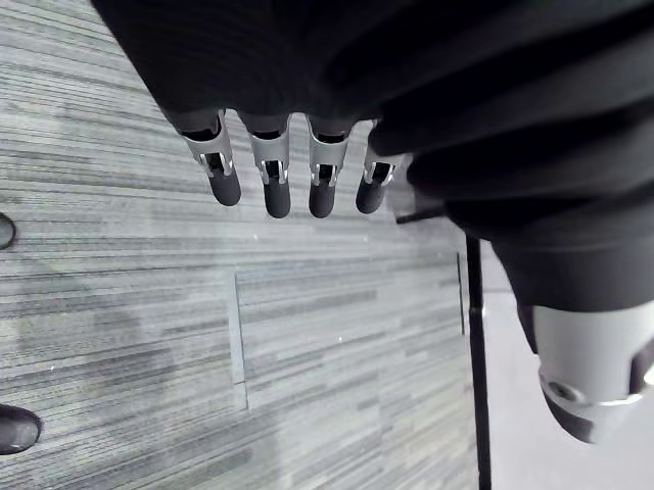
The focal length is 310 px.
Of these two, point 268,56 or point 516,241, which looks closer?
point 268,56

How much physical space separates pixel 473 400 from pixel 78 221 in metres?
1.312

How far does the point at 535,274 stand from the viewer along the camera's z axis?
0.115 m

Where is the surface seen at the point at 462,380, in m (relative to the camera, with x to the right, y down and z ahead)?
(0.472, 0.464, 1.137)

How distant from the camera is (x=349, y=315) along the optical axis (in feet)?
2.677

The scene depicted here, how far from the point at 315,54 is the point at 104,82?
66.1cm

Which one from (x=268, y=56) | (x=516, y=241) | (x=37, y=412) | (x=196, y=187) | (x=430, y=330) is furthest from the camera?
(x=430, y=330)

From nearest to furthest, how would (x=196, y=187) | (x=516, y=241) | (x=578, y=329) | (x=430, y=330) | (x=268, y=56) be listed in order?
(x=268, y=56), (x=516, y=241), (x=578, y=329), (x=196, y=187), (x=430, y=330)

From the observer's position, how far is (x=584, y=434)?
0.167 meters

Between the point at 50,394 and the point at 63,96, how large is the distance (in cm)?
46.6

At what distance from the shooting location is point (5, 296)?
1.421 feet

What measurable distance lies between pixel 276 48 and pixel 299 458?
2.673 ft

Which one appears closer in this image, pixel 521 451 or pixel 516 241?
pixel 516 241

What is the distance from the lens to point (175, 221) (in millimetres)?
572

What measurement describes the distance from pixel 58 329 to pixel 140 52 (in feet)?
1.864

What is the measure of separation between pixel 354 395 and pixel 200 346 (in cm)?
42.5

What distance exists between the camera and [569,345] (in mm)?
134

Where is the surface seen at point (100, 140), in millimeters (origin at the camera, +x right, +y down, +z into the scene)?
(-393, -193, 517)

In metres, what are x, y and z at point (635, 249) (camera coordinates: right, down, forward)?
(0.093, -0.002, 0.094)

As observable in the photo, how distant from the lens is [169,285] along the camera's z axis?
0.558 meters

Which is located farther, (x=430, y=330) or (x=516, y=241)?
(x=430, y=330)

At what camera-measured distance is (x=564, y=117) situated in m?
0.063

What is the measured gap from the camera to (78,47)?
51.0 centimetres
